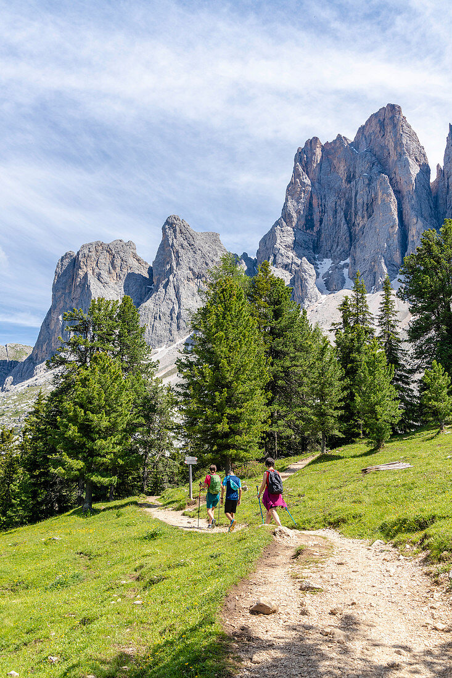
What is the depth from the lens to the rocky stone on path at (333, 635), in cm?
521.9
